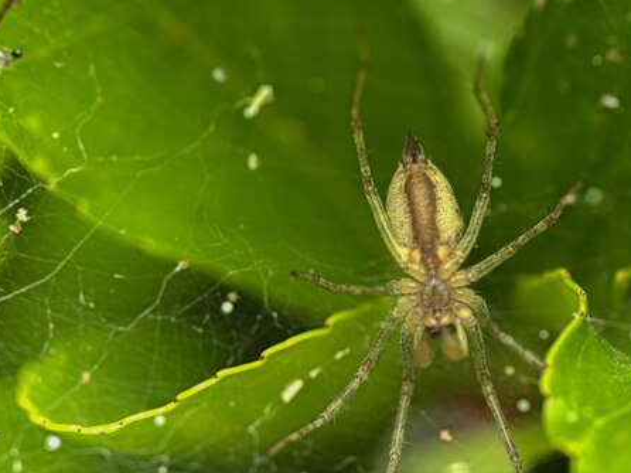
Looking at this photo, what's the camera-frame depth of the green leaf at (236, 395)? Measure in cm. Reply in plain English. In this image, the depth of the green leaf at (236, 395) is roughly 6.0 cm.
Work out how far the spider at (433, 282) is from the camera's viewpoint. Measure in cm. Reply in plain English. Along the camera's viewing axis, the spider at (433, 282) is 6.9 cm out.
